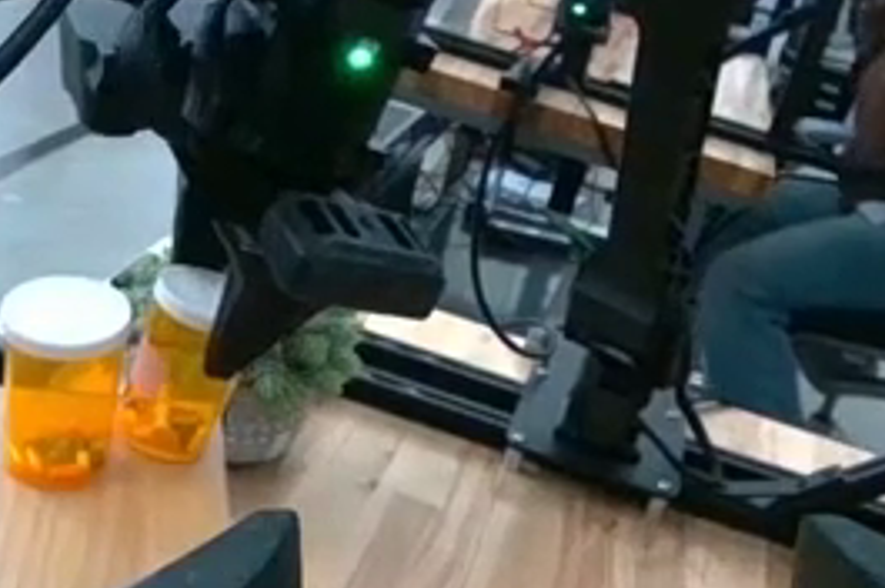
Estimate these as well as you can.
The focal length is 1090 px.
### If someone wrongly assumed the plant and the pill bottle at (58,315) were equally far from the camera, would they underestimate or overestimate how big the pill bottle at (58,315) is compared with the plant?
overestimate

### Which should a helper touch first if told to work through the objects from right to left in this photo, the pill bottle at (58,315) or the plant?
the plant

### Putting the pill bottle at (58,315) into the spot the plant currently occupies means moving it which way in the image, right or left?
right

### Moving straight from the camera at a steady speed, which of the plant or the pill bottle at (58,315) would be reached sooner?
the pill bottle

